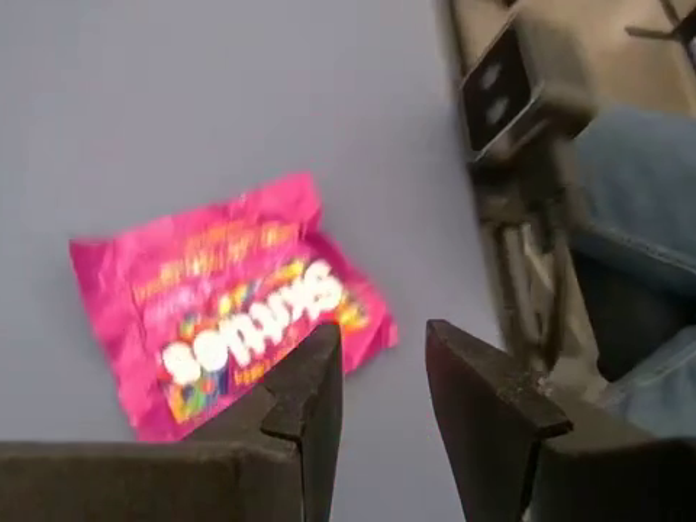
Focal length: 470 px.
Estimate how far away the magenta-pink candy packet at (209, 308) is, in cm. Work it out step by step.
True size ≈ 8.2 cm
Edge pixels: (104, 348), (345, 257)
Size in pixels = sqrt((345 - 104)^2 + (348 - 257)^2) = 258 px
Depth = focal length * true size / size in pixels = 470 * 8.2 / 258 = 14.9 cm
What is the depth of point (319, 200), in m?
0.190
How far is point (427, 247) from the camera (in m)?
0.194
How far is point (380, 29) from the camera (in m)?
0.246
